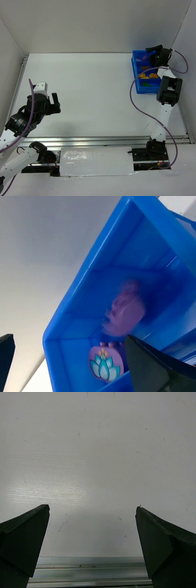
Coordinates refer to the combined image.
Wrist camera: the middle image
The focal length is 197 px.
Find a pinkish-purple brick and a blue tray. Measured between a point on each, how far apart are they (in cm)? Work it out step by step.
Pinkish-purple brick: pixel (124, 310), depth ≈ 19.1 cm
Blue tray: pixel (94, 276), depth ≈ 17.2 cm
Difference across the image ≈ 4.3 cm
Depth difference = 19.1 - 17.2 = 1.9 cm
Distance = √(difference across the image² + depth difference²) = √(4.3² + 1.9²) = 4.7 cm
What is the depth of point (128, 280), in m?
0.190
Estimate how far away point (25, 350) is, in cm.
43.4
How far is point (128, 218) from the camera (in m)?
0.134
